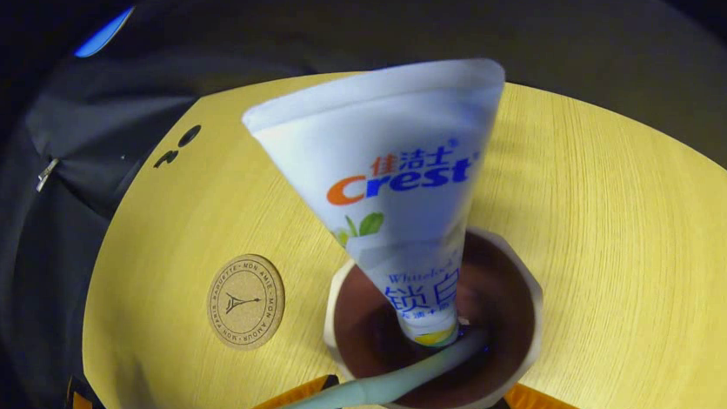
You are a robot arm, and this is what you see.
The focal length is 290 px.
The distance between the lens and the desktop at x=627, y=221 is 15 centimeters.
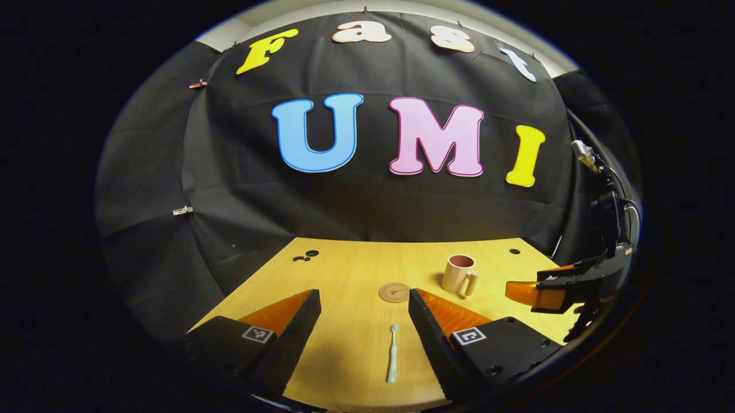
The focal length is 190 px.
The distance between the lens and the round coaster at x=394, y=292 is 44 centimeters.
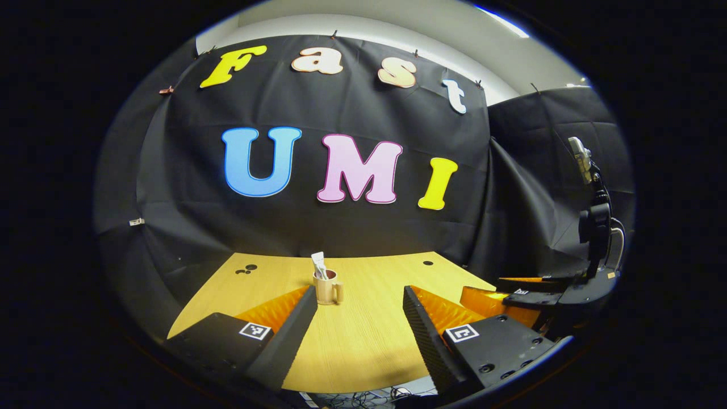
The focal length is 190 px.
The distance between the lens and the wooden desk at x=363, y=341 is 34 centimeters.
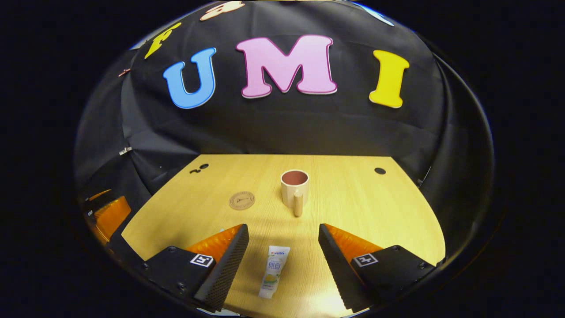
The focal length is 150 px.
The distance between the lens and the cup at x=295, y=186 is 34 centimeters.
